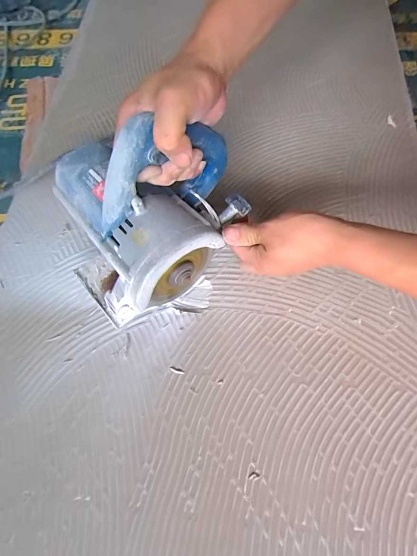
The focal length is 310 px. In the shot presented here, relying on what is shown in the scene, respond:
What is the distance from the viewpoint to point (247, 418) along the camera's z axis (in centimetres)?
33.2

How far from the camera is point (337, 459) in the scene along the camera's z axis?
12.38 inches

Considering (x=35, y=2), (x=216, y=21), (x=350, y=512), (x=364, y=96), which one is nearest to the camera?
(x=216, y=21)

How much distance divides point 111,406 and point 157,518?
115mm

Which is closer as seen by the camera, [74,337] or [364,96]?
[74,337]

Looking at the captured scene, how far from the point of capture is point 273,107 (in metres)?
0.503

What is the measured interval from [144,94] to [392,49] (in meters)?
0.556

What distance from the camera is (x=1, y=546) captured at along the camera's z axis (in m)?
0.296

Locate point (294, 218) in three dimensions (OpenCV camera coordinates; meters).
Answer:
(0.081, -0.057, 0.293)

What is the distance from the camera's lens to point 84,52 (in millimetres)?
557

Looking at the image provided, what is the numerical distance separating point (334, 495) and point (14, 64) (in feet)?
2.920

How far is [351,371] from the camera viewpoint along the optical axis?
13.66 inches

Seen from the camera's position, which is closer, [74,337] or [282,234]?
[282,234]

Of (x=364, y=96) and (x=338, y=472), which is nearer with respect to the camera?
(x=338, y=472)

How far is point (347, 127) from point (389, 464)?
0.458 m

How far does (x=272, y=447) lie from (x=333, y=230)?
0.228m

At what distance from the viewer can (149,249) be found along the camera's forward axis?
28.5cm

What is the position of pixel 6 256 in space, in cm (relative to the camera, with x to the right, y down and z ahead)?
(-26.9, -2.9, 41.2)

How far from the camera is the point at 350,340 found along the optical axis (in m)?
0.360

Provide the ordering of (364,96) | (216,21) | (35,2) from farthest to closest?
(35,2) > (364,96) > (216,21)

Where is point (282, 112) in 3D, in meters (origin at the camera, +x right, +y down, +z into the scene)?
(0.119, -0.267, 0.499)

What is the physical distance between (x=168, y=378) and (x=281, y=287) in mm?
176

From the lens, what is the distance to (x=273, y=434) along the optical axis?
0.325 metres
